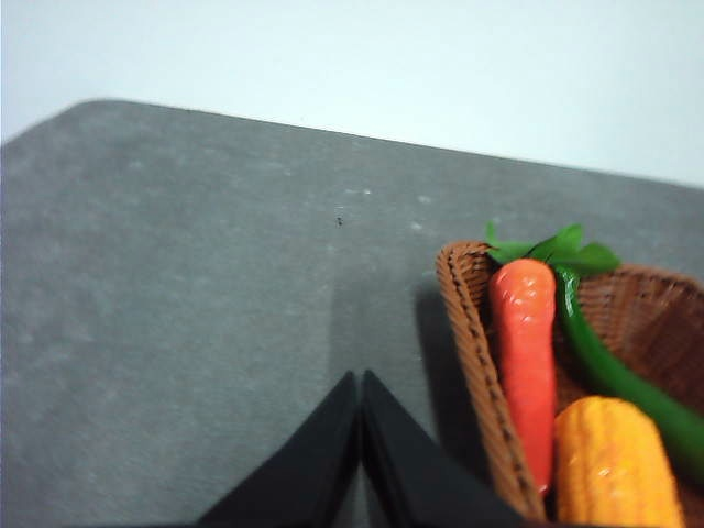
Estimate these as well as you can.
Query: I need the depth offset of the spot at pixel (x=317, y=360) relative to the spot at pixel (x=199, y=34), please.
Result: about -33.3 cm
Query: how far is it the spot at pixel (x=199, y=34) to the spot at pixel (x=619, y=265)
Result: about 57.9 cm
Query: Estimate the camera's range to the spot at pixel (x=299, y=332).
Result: about 33.7 cm
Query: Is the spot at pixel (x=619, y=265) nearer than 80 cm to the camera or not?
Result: yes
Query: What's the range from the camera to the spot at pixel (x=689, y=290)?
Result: about 35.0 cm
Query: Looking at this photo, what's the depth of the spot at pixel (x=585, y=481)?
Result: about 20.7 cm
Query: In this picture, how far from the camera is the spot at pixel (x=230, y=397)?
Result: about 28.0 cm
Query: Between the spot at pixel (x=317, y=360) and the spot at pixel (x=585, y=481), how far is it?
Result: about 16.6 cm
